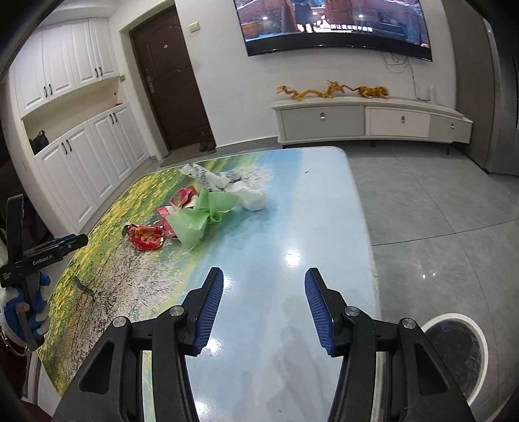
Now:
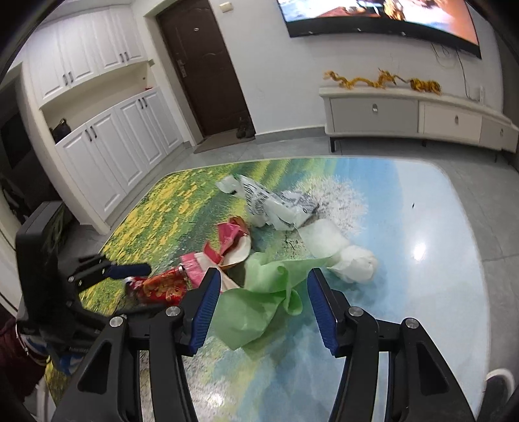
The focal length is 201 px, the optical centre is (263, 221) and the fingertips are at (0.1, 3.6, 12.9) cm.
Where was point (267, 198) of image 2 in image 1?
[206, 172]
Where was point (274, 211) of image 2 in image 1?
[211, 179]
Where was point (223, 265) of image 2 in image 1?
[181, 210]
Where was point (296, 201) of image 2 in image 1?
[224, 174]
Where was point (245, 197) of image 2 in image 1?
[195, 175]
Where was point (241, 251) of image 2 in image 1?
[191, 203]
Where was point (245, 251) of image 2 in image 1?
[193, 202]
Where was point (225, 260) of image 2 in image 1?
[183, 208]
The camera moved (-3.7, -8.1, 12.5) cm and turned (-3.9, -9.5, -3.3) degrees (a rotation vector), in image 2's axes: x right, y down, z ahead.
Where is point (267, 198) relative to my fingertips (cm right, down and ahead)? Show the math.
Match in image 1: (206, 172)
Lens distortion: too large to triangulate
Depth by eye ≈ 18.1 cm
Right of the camera = (x − centre x) × depth / focal length = (267 − 263) × 18.1 / 201 = 0.4 cm
Down from the camera = (y − centre y) × depth / focal length = (198 − 221) × 18.1 / 201 = -2.1 cm
Offset = (right, down, depth) − fingertips = (0.4, -2.1, 18.1) − (0.1, 3.6, 12.9) = (0.3, -5.7, 5.2) cm
If I closed now, would that point be between the fingertips? no
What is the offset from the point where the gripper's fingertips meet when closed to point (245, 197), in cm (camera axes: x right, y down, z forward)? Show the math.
Match in image 1: (195, 175)
Lens distortion: too large to triangulate
Depth by eye ≈ 20.5 cm
Right of the camera = (x − centre x) × depth / focal length = (245 − 263) × 20.5 / 201 = -1.8 cm
Down from the camera = (y − centre y) × depth / focal length = (197 − 221) × 20.5 / 201 = -2.4 cm
Offset = (right, down, depth) − fingertips = (-1.8, -2.4, 20.5) − (0.1, 3.6, 12.9) = (-1.9, -6.0, 7.6) cm
If I closed now, would that point be between the fingertips? no
